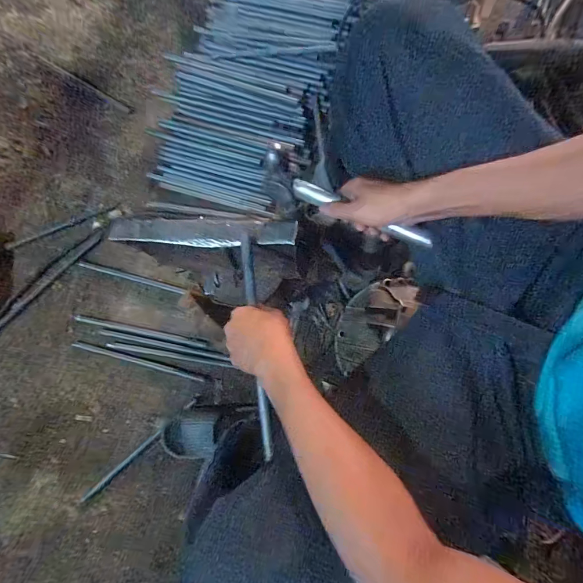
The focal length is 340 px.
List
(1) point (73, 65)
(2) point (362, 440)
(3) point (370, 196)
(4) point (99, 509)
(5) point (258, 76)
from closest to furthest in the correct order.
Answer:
(2) point (362, 440) → (3) point (370, 196) → (4) point (99, 509) → (5) point (258, 76) → (1) point (73, 65)

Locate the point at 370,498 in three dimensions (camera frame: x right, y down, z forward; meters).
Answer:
(0.066, 0.173, 0.285)

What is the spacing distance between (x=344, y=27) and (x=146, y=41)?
59.3 cm

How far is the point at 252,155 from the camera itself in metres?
0.902

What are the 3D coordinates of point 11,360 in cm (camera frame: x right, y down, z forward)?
(-68.9, 16.9, 83.7)

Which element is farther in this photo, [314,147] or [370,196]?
[314,147]

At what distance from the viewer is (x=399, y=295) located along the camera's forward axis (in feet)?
2.403

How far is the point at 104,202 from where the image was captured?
36.24 inches

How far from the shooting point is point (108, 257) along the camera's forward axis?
0.876m

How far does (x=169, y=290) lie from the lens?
86.4 cm

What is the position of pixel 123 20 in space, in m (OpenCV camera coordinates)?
(-0.518, -0.838, 1.053)

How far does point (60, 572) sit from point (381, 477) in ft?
2.795

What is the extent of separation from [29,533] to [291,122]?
1.154 m

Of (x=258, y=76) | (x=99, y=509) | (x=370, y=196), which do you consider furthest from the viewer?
(x=258, y=76)

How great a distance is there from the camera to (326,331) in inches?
33.81

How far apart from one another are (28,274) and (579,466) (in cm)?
110.3

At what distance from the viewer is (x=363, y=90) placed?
90.0cm

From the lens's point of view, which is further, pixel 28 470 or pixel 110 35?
pixel 110 35

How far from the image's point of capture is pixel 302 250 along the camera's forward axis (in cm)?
85.7

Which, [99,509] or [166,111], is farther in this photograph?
[166,111]

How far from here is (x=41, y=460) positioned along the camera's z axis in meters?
0.792

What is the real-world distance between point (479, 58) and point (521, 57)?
0.279ft

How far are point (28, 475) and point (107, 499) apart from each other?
0.193 meters
